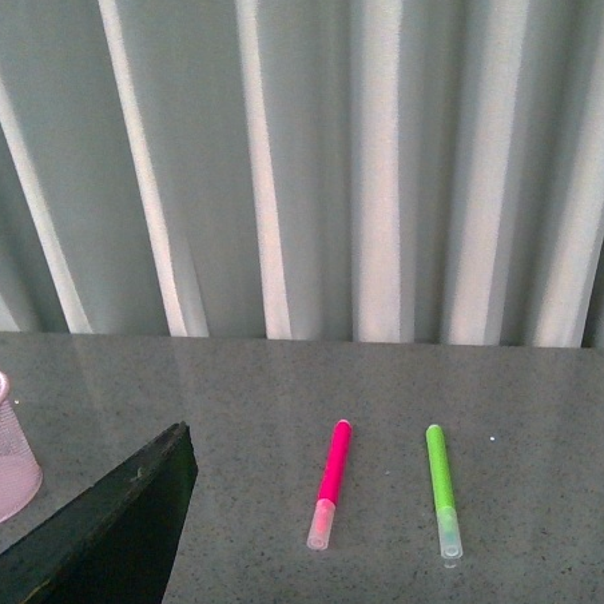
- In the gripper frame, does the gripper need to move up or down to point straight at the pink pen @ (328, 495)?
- Shift down.
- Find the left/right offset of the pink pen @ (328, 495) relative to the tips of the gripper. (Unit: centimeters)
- That's 3.4 cm to the left.
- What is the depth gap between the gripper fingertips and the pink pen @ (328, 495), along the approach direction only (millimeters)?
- 222 mm or so.
